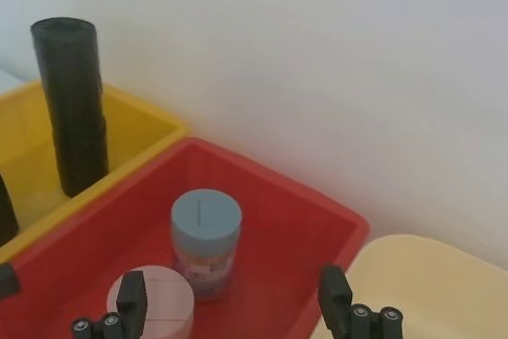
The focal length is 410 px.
Determine the distance from the blue-grey lid at pixel column 206, row 215 to the thick lumpy black roll at pixel column 64, row 41. [inches] A rough figure will do. Reply in plain English.
Around 6 in, point to point.

check: width of the blue-grey lid at pixel column 206, row 215 < 0.8 in? Yes or no?
no

Camera-to-thick lumpy black roll at pixel column 64, row 41 range? [inches] A rough figure will do. Reply in plain English.
Roughly 11 in.

